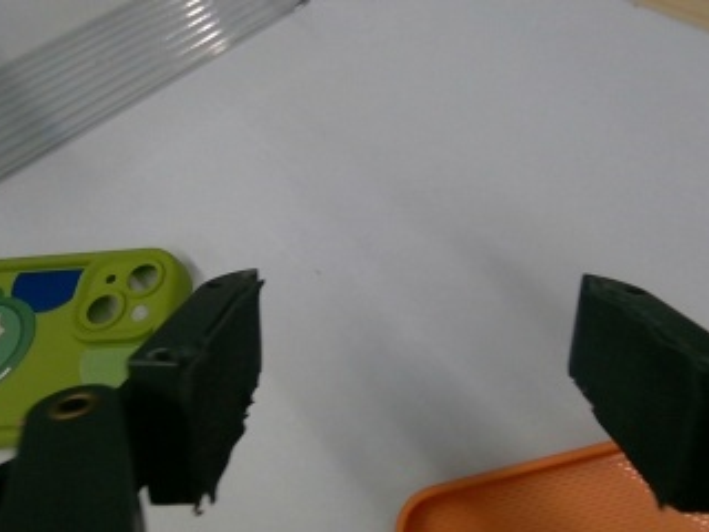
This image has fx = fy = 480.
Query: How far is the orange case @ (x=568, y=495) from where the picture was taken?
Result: approx. 5.6 in
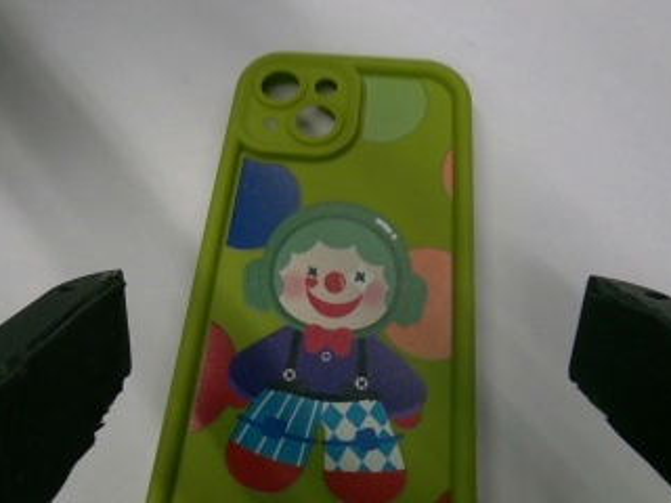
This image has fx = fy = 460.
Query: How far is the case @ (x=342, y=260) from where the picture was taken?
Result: approx. 5.0 in
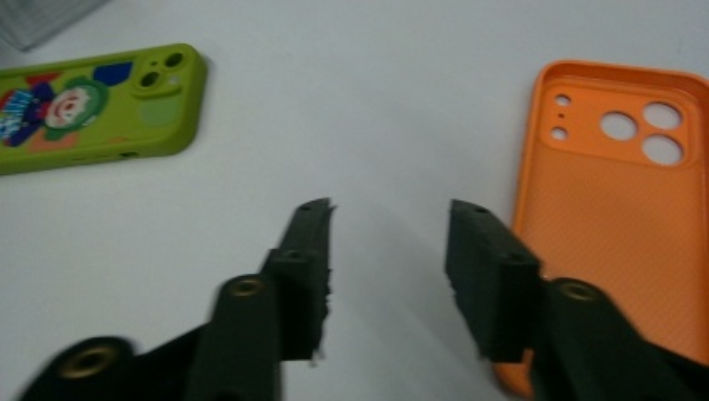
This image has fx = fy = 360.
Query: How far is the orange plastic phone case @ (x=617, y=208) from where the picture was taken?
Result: approx. 5.8 in
